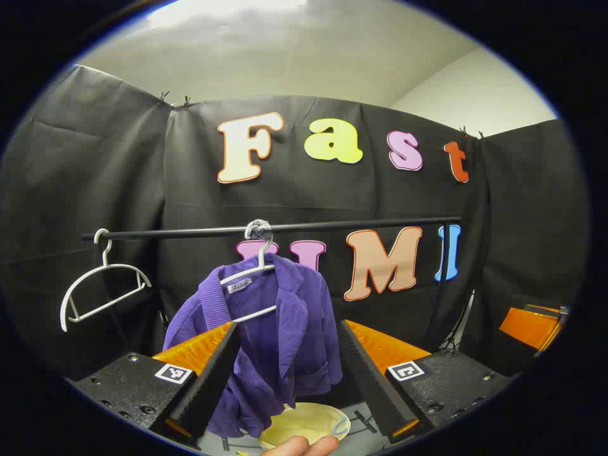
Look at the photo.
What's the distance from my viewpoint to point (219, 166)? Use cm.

approximately 67.2cm

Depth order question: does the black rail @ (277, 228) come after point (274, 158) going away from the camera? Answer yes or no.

no

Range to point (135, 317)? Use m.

approximately 0.448m

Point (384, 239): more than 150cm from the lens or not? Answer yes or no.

no

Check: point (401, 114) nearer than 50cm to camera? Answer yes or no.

no

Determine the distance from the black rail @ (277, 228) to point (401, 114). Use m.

approximately 0.913m

